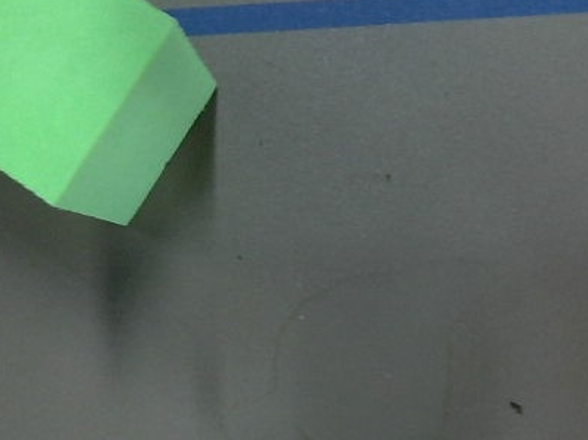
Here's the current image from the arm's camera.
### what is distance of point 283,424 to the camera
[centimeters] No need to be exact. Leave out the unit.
24

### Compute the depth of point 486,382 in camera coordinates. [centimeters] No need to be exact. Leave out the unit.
23

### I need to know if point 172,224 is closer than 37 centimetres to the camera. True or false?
true

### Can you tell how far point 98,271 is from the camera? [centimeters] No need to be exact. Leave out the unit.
25

